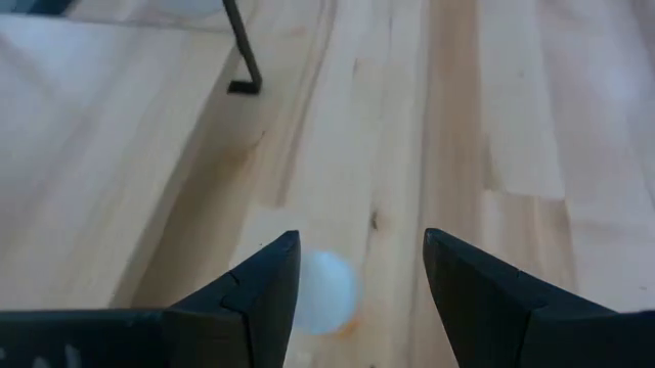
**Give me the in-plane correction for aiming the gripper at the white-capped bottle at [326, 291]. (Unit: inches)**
Left 0.5 inches; down 2.1 inches

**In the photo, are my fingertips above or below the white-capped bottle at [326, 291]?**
Above

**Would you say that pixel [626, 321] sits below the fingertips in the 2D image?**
Yes

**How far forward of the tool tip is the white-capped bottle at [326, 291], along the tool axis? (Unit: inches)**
1.7 inches

